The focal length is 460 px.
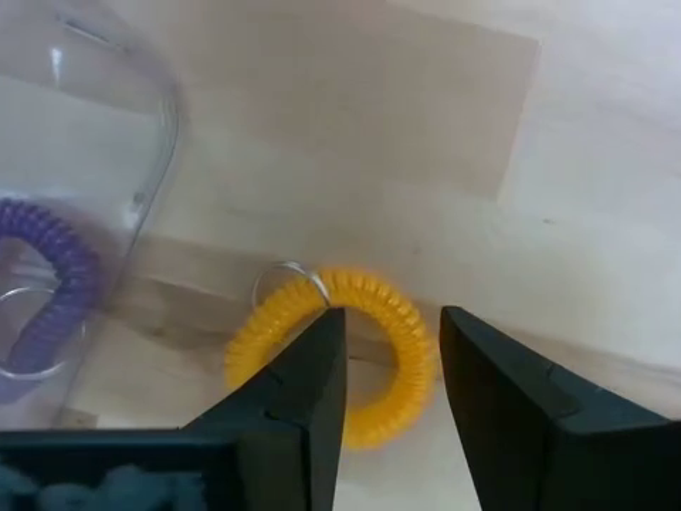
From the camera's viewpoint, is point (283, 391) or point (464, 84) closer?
point (283, 391)

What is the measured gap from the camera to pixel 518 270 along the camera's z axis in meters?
0.13

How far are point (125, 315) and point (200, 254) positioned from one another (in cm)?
3.0

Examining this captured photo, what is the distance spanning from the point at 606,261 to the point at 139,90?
5.55 inches

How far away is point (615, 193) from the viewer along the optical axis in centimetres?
12.3

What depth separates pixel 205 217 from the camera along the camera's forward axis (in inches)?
5.30

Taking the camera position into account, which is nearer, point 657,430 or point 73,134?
point 657,430

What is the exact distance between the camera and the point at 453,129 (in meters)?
0.13

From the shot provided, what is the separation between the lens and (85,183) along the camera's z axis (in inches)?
5.41

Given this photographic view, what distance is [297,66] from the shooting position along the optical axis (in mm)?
129

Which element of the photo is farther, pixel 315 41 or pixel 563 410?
pixel 315 41

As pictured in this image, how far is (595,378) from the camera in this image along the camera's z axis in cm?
12.7

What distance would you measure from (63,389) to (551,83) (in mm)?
169

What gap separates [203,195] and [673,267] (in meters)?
0.13

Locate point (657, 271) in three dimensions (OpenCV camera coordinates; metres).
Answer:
(0.088, 0.005, 0.123)

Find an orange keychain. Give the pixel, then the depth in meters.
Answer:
(409, 347), 0.124 meters

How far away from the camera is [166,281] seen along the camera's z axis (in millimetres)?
137

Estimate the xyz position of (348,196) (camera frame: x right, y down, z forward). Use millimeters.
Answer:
(2, -17, 130)
